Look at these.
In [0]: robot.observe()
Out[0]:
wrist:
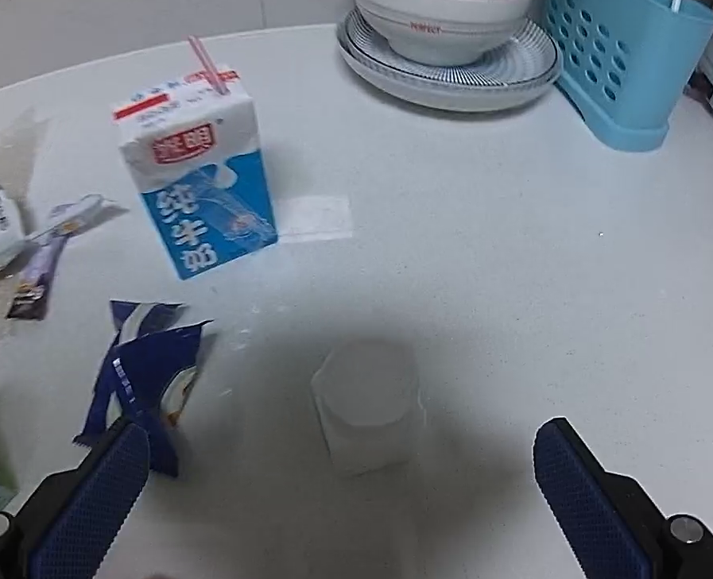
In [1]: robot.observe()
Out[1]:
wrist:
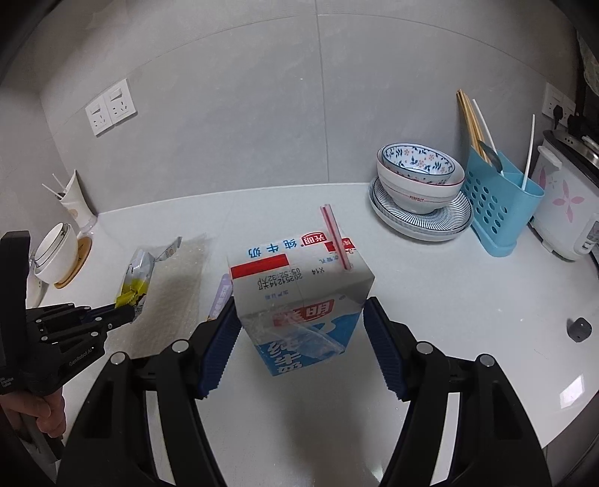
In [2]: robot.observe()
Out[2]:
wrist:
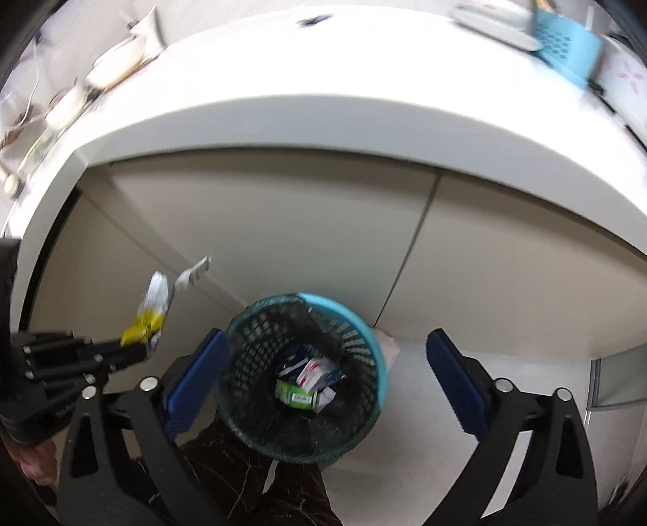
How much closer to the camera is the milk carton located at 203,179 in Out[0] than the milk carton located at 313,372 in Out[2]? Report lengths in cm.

25.6 cm

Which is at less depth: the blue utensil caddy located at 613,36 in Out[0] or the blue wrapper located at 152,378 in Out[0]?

The blue wrapper

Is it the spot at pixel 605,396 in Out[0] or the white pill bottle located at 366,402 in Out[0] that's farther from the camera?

The spot at pixel 605,396 in Out[0]

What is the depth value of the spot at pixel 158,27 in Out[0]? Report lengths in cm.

41.3 cm

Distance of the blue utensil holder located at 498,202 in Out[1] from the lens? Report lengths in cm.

25.9 cm

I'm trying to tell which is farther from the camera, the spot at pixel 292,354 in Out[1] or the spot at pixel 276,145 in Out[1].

The spot at pixel 276,145 in Out[1]

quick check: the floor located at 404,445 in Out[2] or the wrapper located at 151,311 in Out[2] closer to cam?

The wrapper

